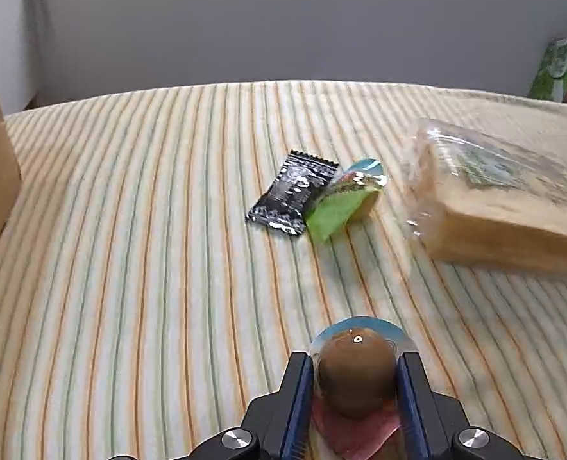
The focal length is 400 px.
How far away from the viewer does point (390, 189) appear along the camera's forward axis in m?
0.207

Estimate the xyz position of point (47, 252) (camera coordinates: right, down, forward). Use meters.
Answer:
(-0.115, 0.008, 0.166)

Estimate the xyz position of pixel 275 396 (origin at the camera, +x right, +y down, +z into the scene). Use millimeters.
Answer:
(-3, 43, 97)

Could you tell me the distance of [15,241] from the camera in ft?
0.557

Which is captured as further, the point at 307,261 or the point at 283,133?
the point at 283,133

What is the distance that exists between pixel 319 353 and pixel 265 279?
4.2 cm

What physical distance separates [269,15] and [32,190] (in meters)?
0.572

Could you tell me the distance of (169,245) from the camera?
172mm

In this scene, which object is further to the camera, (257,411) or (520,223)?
(520,223)

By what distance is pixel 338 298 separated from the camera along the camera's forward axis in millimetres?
155

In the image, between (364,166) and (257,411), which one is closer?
(257,411)

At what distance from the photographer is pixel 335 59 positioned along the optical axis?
2.349ft

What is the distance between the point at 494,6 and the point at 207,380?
86.4 centimetres

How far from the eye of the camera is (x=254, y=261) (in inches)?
6.60

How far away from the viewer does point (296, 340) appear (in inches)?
5.53

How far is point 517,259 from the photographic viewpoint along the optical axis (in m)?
0.158

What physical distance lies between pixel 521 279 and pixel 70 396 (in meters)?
0.202

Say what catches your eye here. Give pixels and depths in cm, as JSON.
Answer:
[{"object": "bagged loaf", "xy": [504, 209], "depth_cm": 15.6}, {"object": "green packet", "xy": [344, 209], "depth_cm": 17.0}, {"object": "striped cloth", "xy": [138, 234], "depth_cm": 17.6}, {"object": "black packet", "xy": [289, 193], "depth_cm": 18.9}]
